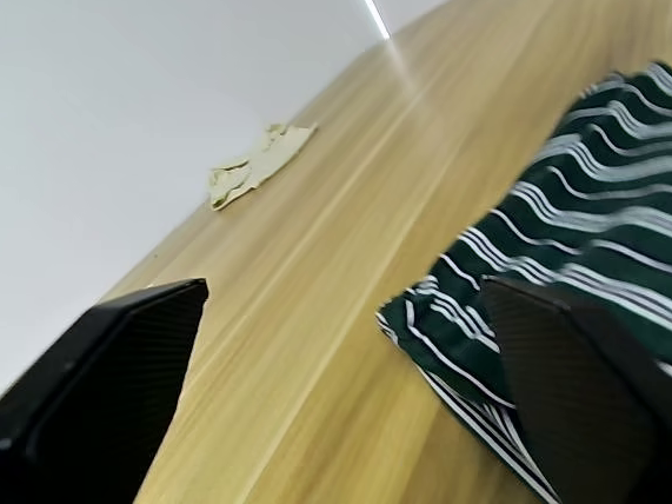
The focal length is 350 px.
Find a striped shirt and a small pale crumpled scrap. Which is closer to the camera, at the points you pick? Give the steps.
Striped shirt: at (586, 210), depth ≈ 18.0 cm
Small pale crumpled scrap: at (259, 164), depth ≈ 65.5 cm
Compare the depths: 18.0 < 65.5
Closer: striped shirt
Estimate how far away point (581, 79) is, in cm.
28.1
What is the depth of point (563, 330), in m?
0.065
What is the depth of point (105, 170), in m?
0.588
